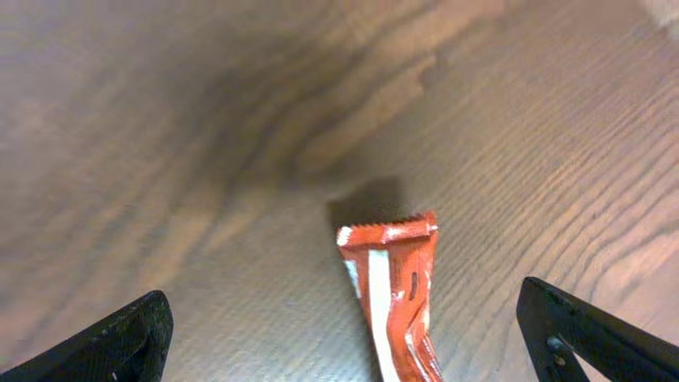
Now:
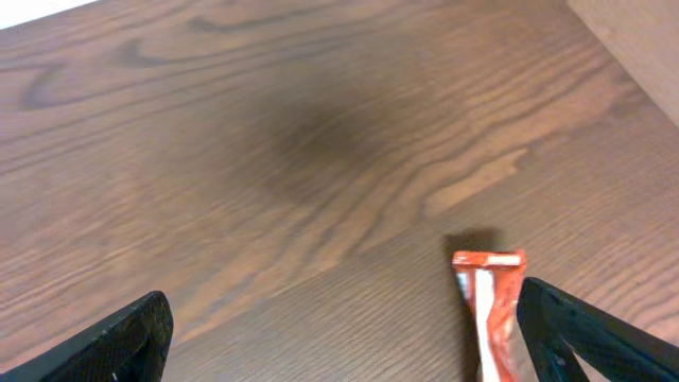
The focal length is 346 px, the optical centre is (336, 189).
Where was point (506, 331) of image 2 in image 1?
[424, 326]
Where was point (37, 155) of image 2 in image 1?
out of view
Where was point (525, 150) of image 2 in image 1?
[433, 58]
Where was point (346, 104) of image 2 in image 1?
[160, 30]
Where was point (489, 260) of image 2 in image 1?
[388, 234]
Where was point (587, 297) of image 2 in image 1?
[532, 246]
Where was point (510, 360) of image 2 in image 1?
[435, 361]
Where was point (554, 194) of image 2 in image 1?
[478, 115]
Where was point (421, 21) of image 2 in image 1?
out of view
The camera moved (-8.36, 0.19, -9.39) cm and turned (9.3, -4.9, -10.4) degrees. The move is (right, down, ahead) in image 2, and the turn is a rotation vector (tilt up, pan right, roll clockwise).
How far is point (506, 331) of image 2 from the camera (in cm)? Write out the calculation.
In image 1: (424, 326)
Lens distortion: small
With the camera's turn undone = (424, 326) rotated by (-9.3, 4.9, 10.4) degrees = (431, 419)
Disparity in y = 419 − 331 = 88 px
Pixels from centre = 419 − 189 = 230 px
Depth = (focal length × move down − pixels from centre × move ahead) ÷ disparity = (346 × 0.19 − 230 × (-9.39)) ÷ 88 = (65.74 − (-2159.7)) ÷ 88 = 2225.44 ÷ 88 = 25.3 cm
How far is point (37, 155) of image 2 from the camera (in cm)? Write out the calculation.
In image 1: out of view, so can't triangulate
Depth ≈ 29.4 cm
